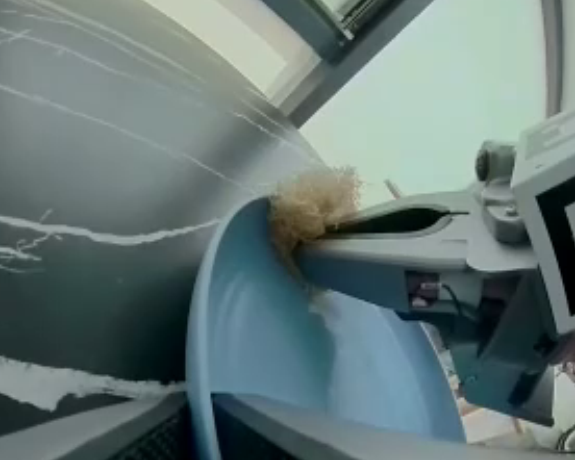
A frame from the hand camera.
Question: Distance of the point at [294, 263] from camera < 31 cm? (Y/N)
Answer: Y

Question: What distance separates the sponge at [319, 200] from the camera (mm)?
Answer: 206 mm

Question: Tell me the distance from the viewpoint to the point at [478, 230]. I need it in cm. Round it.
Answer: 16 cm

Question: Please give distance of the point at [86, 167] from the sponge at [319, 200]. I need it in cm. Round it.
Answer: 14 cm

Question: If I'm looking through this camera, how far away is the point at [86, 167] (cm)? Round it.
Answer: 13 cm

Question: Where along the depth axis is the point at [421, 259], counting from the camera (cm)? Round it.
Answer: 15 cm

